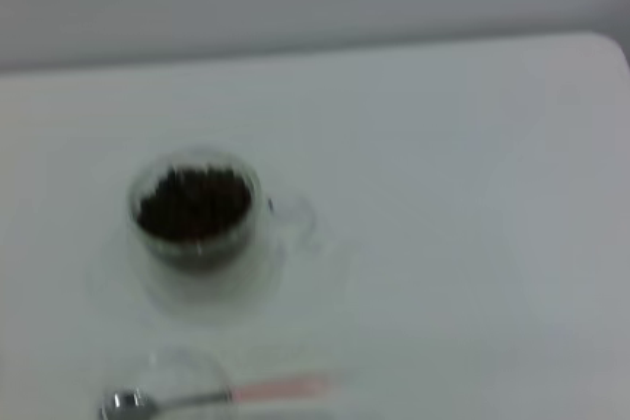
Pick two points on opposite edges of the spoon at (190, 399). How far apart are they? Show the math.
Physical size ≈ 14.4 cm
Opposite edges: (101, 412), (325, 380)
Size in pixels = √((325 − 101)² + (412 − 380)²) = 226 px
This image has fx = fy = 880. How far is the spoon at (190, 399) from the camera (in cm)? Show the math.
Depth = focal length × physical size / size in pixels = 880 × 14.4 / 226 = 56.1 cm
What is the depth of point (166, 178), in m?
0.579
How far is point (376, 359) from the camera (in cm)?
57.4
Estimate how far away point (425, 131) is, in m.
0.686
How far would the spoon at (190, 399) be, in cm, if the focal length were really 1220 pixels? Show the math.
Depth = focal length × physical size / size in pixels = 1220 × 14.4 / 226 = 77.7 cm
